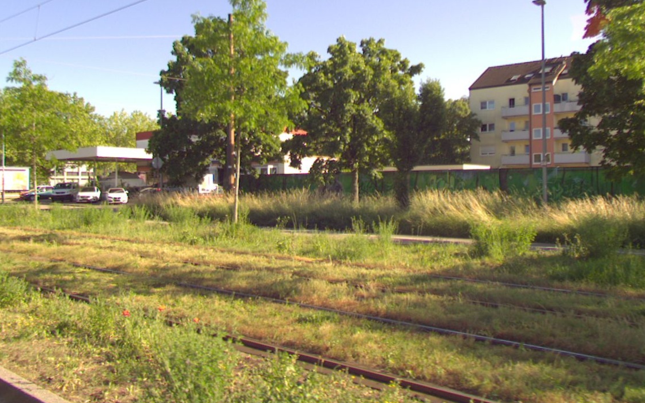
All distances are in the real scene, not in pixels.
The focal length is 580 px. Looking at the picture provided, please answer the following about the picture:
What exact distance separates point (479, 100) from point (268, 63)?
6092cm

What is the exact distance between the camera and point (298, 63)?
580 inches

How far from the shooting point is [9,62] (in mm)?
25587

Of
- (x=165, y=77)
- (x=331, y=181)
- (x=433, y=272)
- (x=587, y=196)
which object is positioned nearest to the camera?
(x=433, y=272)

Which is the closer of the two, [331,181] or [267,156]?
[331,181]

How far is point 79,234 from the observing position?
1800 centimetres

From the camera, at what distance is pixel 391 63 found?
31730 millimetres

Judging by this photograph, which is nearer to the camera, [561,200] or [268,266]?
[268,266]

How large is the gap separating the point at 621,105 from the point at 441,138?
787 cm

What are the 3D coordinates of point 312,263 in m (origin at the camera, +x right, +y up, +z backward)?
(-0.21, -1.18, -11.42)

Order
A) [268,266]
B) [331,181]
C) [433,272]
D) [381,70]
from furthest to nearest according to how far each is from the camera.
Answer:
[331,181] → [381,70] → [268,266] → [433,272]

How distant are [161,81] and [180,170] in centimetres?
584

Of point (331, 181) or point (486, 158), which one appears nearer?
point (331, 181)

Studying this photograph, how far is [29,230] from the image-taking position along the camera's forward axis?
20014 mm

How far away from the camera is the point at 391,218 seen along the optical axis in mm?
20527

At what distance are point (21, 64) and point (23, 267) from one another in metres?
14.3

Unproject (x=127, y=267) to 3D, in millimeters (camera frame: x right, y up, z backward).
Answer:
(-3613, -1183, -10609)

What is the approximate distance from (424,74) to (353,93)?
5134 mm

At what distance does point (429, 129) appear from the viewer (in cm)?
2106

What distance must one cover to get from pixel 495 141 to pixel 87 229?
196ft

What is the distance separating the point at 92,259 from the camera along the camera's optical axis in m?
11.6

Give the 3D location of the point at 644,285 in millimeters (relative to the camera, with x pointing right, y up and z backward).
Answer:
(4446, -1113, -8170)

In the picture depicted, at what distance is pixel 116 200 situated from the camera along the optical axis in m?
50.4
